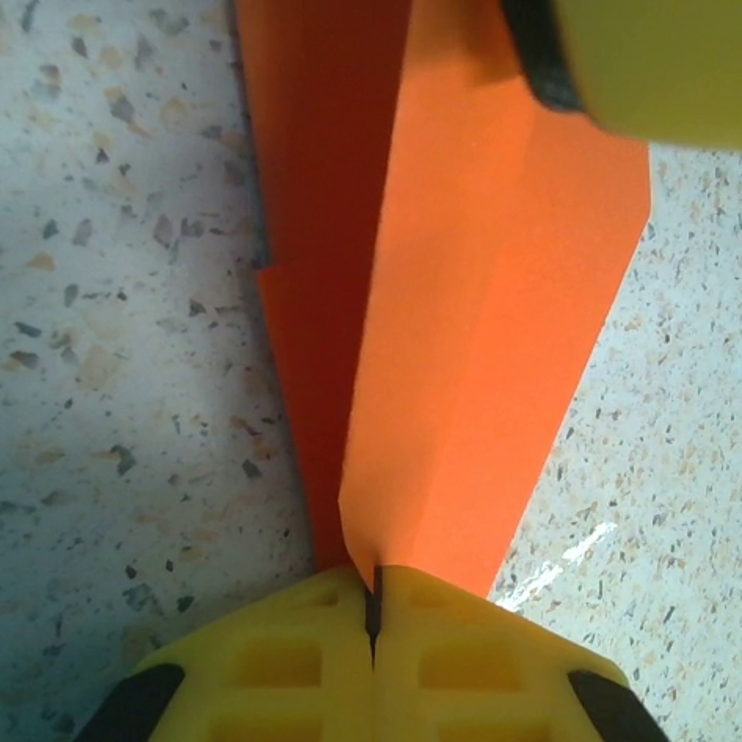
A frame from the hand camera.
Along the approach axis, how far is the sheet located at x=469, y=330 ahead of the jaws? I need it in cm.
2.4
